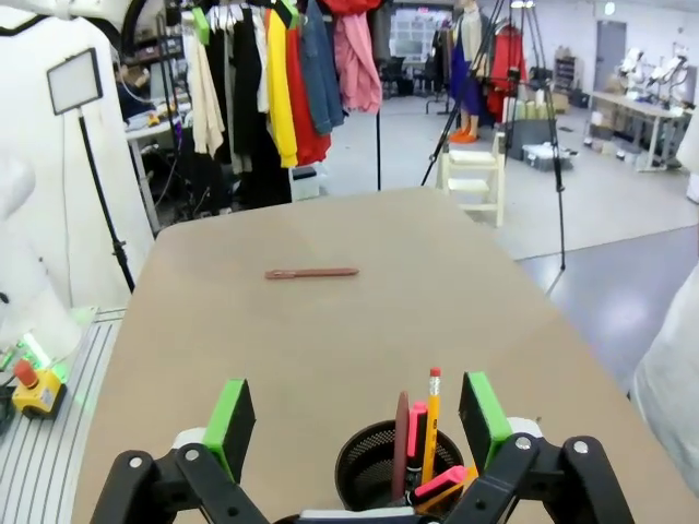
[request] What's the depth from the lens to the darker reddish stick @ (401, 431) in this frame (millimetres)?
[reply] ~251 millimetres
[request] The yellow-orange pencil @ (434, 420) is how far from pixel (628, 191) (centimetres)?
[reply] ~396.1 centimetres
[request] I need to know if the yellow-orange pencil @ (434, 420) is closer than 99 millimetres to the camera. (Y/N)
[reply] N
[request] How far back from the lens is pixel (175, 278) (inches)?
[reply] ~24.2 inches
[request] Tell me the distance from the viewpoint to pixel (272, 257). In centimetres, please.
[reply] ~64.7 centimetres
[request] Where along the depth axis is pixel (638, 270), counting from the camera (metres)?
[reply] ~2.056 metres
